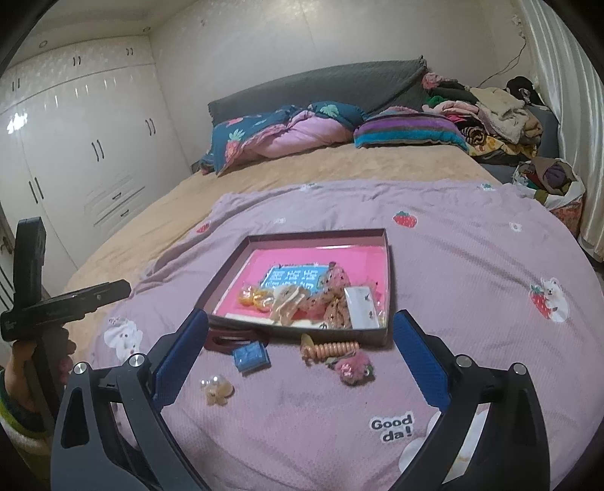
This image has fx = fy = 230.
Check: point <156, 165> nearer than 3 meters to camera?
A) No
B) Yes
B
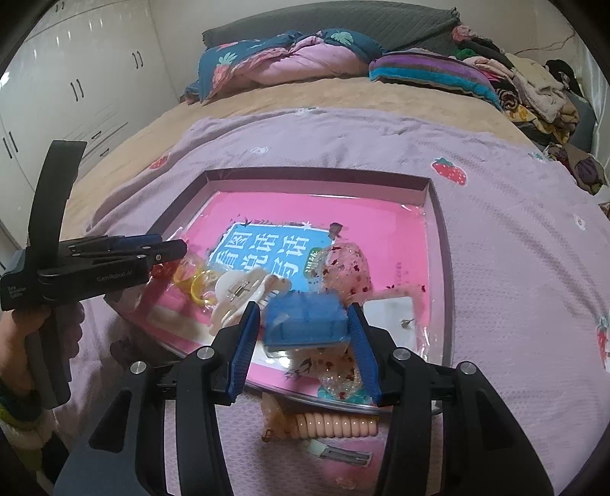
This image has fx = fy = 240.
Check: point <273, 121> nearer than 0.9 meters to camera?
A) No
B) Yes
B
